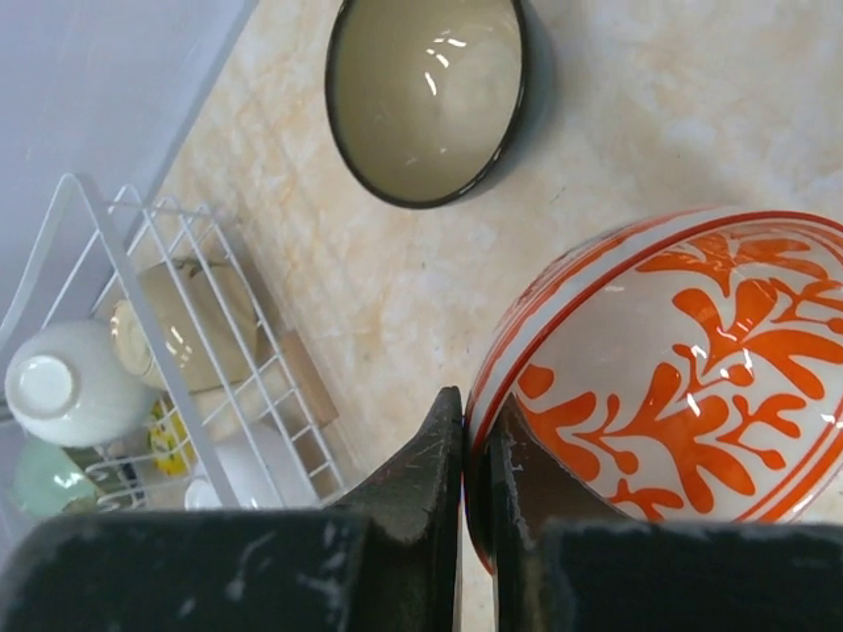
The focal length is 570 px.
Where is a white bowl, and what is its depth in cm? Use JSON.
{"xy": [79, 402], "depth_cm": 46.8}
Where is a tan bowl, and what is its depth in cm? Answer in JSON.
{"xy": [424, 58], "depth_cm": 30.4}
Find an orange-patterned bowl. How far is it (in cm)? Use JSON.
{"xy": [692, 352], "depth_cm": 17.0}
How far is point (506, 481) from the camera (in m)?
0.087
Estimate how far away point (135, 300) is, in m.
0.353
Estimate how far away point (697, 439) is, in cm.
17.5
